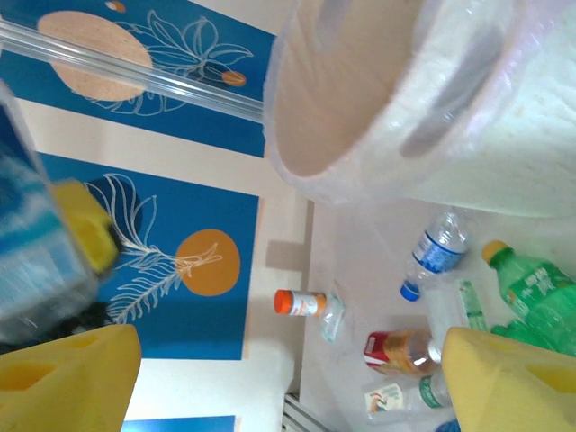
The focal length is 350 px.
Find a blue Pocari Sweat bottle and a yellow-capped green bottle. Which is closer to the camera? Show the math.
Blue Pocari Sweat bottle: pixel (443, 245), depth ~ 46.1 cm
Yellow-capped green bottle: pixel (536, 290), depth ~ 33.8 cm
Compare the depths: 33.8 < 46.1
Closer to the camera: yellow-capped green bottle
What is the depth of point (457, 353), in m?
0.087
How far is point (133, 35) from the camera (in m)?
0.741
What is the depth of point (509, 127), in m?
0.235
